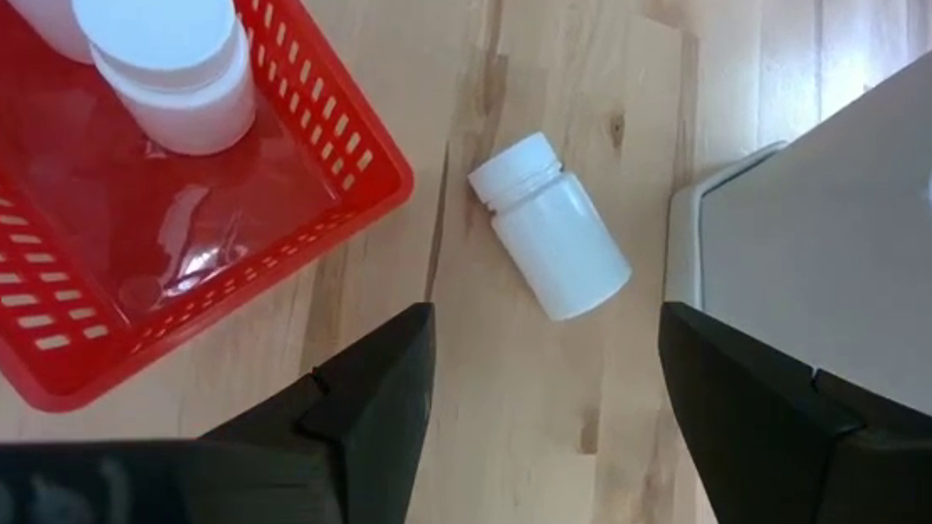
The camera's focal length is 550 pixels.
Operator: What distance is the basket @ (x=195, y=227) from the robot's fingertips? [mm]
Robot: 153
